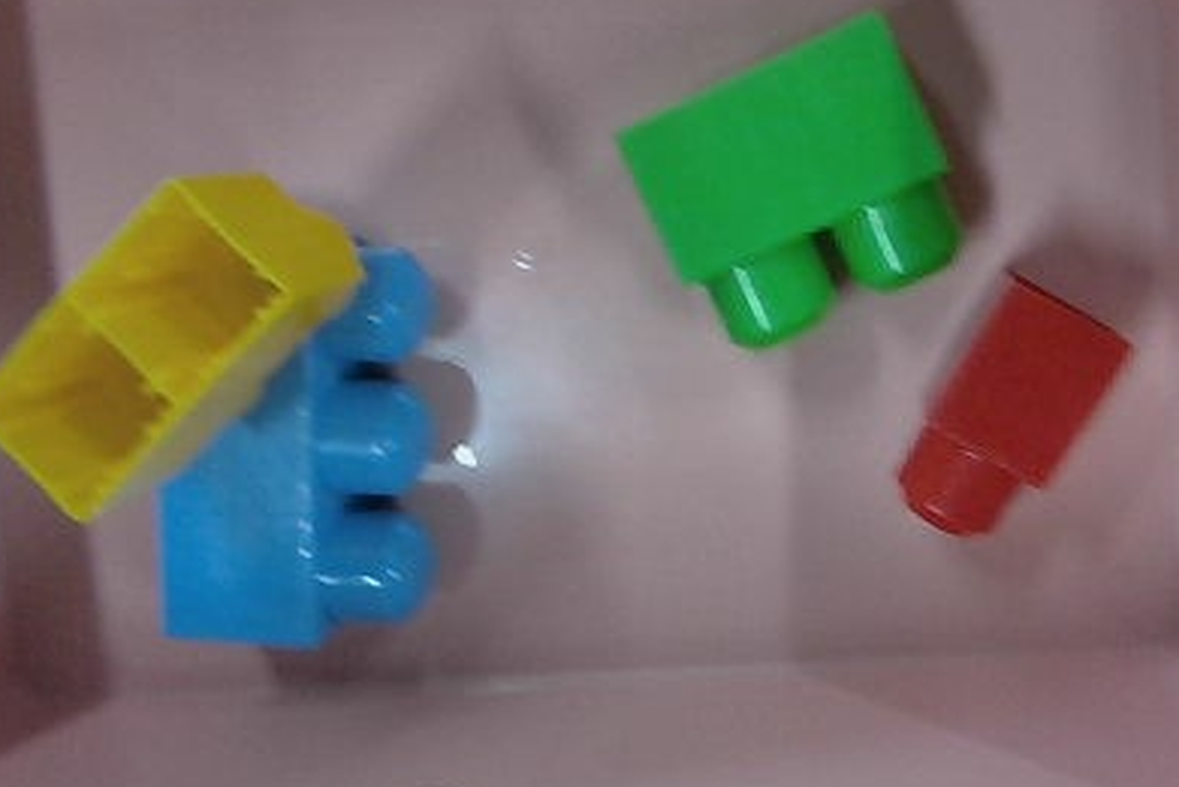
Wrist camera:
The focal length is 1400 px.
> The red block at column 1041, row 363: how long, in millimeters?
End to end, the red block at column 1041, row 363 spans about 57 millimeters.
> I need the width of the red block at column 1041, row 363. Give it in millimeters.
Width-wise, the red block at column 1041, row 363 comes in at 30 millimeters.
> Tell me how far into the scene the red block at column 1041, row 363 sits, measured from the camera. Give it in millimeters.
The red block at column 1041, row 363 sits 307 millimeters from the camera.
